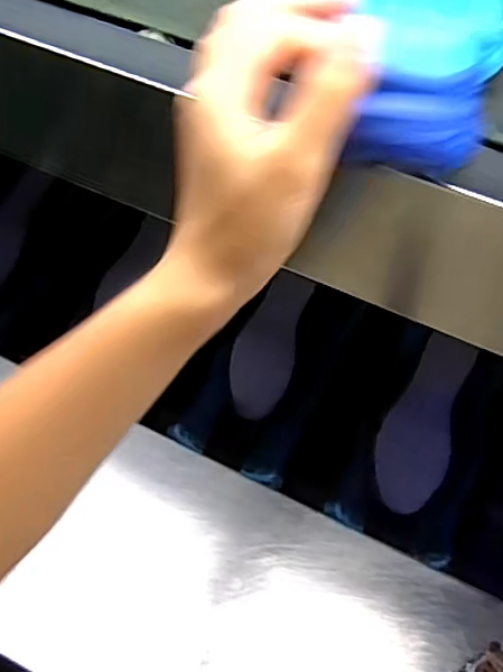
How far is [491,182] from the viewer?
307 mm

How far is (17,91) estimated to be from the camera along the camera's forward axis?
0.54m

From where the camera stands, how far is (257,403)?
0.75m

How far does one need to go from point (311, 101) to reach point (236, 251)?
0.06 metres

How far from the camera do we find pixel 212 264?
23.4cm

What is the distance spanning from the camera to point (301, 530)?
0.63 metres

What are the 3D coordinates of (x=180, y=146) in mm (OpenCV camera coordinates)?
(-26, -70, 232)

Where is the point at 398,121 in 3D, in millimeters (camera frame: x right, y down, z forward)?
(52, -76, 223)

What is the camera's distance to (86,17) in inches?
14.77

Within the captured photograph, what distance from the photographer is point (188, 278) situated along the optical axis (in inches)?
9.31

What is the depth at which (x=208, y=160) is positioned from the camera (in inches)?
8.88

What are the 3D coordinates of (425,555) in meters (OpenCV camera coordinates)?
(0.178, 0.224, 0.669)

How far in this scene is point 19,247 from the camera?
2.786 feet
